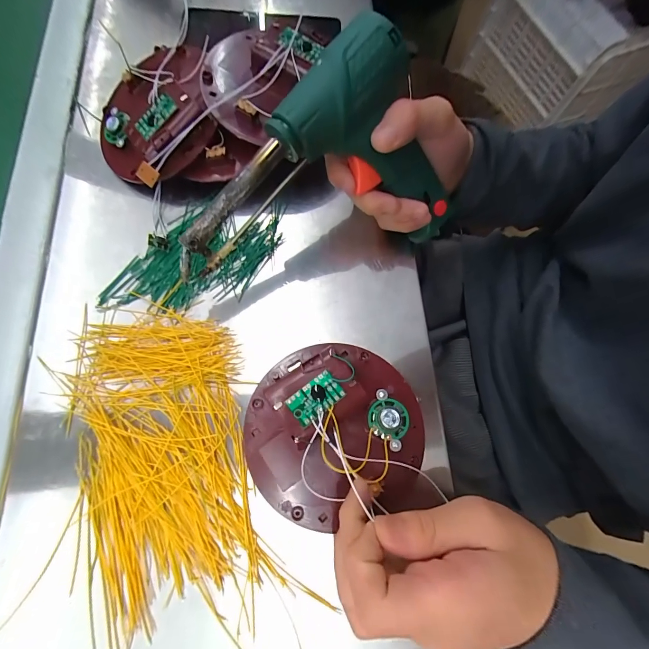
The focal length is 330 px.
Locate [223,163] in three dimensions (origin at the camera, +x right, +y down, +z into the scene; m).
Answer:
(-0.081, -0.130, 0.265)

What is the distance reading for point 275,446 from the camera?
22.5cm

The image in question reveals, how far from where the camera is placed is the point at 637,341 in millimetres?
244

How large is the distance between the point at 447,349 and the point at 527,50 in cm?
81.8

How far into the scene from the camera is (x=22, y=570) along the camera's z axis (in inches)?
13.12

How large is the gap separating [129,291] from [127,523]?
0.533 feet

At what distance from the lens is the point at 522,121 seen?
0.818 meters

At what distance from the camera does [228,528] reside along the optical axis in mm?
209

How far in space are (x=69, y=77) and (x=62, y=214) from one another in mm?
144

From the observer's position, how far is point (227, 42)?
0.269m

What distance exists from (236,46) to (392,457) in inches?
13.53

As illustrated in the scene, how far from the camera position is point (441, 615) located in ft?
0.434

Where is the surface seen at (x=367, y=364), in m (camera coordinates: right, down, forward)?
(0.032, 0.031, 0.246)

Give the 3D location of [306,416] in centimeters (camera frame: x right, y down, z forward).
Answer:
(-1.2, 6.0, 21.3)

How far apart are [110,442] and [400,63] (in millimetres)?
301

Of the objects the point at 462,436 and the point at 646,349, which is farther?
the point at 462,436

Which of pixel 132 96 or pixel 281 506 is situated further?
pixel 132 96

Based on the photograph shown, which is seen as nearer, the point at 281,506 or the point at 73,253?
the point at 281,506

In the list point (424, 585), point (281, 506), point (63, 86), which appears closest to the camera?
point (424, 585)

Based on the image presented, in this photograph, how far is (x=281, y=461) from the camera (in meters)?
0.222

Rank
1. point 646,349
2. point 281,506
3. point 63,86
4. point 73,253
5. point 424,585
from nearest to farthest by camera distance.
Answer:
point 424,585 < point 281,506 < point 646,349 < point 73,253 < point 63,86

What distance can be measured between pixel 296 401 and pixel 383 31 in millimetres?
221

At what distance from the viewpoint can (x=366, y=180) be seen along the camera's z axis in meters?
0.232
